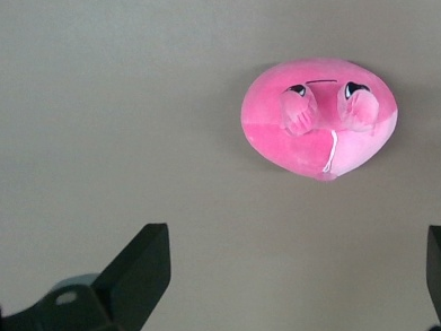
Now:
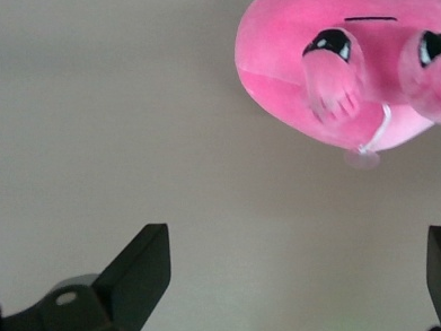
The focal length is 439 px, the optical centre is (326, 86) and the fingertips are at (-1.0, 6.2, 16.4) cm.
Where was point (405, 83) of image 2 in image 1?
[340, 113]
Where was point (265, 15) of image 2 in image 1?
[259, 86]
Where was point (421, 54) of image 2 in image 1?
[346, 93]
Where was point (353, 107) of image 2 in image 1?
[307, 121]
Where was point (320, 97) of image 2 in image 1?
[287, 115]
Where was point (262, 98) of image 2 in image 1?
[258, 142]
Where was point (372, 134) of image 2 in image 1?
[329, 155]
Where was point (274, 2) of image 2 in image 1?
[265, 79]
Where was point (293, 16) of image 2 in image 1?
[276, 84]
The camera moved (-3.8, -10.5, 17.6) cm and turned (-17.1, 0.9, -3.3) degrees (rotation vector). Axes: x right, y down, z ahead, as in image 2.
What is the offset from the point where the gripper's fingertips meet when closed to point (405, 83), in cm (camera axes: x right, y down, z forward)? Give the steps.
Same point in image 1: (340, 113)
Lens distortion: small
With the camera's turn undone = (340, 113) rotated by (17.1, -0.9, 3.3) degrees = (336, -19)
Shift in y = -19 - 83 = -102 px
Pixels from centre = -19 - 86 = -105 px
Depth = (focal length * move down - pixels from centre * move ahead) / shift = (439 * (-10.5) - (-105) * 17.6) / (-102) = (-4609.5 - (-1848)) / (-102) = -2761.5 / (-102) = 27.1 cm
Right of the camera = (x - centre x) * depth / focal length = (405 - 326) * 27.1 / 439 = 4.9 cm
Down from the camera = (y - centre y) * depth / focal length = (83 - 86) * 27.1 / 439 = -0.2 cm
From the fingertips = (right, down, depth) - fingertips = (4.9, -0.2, 27.1) - (-1.0, 6.2, 16.4) = (5.9, -6.4, 10.7) cm
Between the fingers? no
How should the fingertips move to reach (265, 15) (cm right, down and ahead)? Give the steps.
Same point in image 1: (259, 86)
Lens distortion: small
With the camera's turn undone = (259, 86) rotated by (17.1, -0.9, 3.3) degrees = (253, -54)
Shift in y = -54 - 15 = -69 px
Pixels from centre = -54 - 86 = -140 px
Depth = (focal length * move down - pixels from centre * move ahead) / shift = (439 * (-10.5) - (-140) * 17.6) / (-69) = (-4609.5 - (-2464)) / (-69) = -2145.5 / (-69) = 31.1 cm
Right of the camera = (x - centre x) * depth / focal length = (265 - 326) * 31.1 / 439 = -4.3 cm
Down from the camera = (y - centre y) * depth / focal length = (15 - 86) * 31.1 / 439 = -5.0 cm
From the fingertips = (right, down, depth) - fingertips = (-4.3, -5.0, 31.1) - (-1.0, 6.2, 16.4) = (-3.3, -11.2, 14.7) cm
Between the fingers? no
